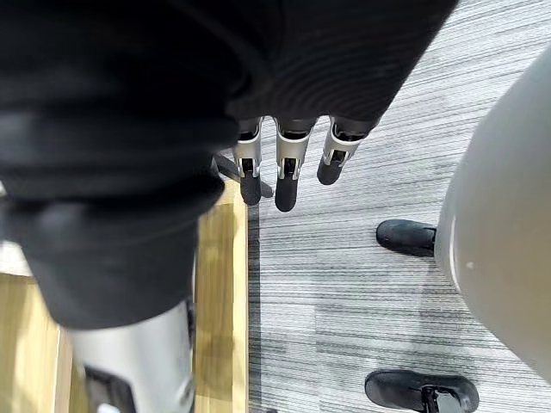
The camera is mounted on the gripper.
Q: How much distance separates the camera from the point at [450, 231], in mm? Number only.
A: 166
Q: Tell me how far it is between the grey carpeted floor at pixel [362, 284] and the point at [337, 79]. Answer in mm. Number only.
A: 545
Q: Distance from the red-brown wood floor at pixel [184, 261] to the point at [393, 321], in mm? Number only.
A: Not in frame
